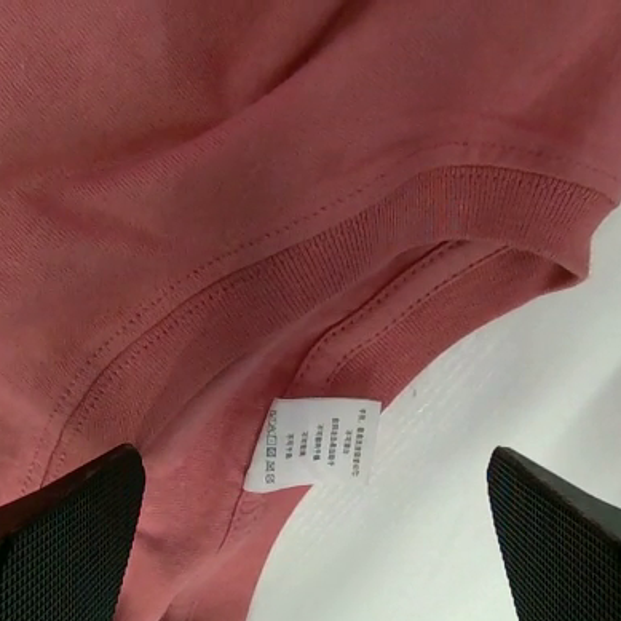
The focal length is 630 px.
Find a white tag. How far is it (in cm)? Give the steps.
Position in the image: (315, 439)
Edges: (257, 445), (374, 445)
Apparent size = 374 - 257 = 117 px
Real size ≈ 3.3 cm
Depth = focal length · real size / apparent size = 630 · 3.3 / 117 = 17.8 cm
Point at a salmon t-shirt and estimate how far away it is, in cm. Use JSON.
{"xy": [109, 222], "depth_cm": 13.4}
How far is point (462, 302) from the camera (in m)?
0.156
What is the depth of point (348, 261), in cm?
13.8
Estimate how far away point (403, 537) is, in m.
0.214
